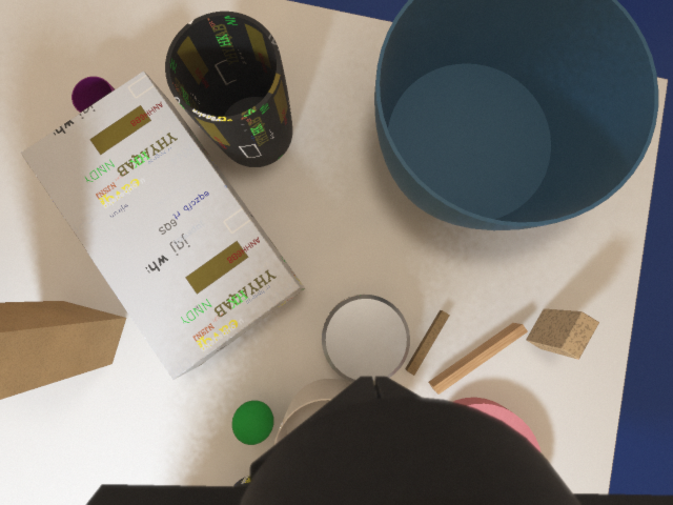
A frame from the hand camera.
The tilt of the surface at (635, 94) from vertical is 4°.
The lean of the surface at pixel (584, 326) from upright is 90°.
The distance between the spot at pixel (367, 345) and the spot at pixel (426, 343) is 65 millimeters.
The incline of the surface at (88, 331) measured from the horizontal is 90°.
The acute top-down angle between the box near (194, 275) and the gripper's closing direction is 53°.
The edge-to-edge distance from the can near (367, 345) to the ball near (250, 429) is 73 millimeters.
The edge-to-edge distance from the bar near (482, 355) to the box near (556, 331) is 12 millimeters.
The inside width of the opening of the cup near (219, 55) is 83 millimeters.
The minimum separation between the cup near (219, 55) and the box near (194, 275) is 12 millimeters.
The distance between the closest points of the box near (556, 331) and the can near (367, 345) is 125 millimeters.
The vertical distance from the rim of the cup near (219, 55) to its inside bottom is 123 millimeters.
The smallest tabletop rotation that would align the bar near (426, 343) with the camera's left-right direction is 58°.
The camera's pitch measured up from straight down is 6°.
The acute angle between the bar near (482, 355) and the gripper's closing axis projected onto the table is 35°.
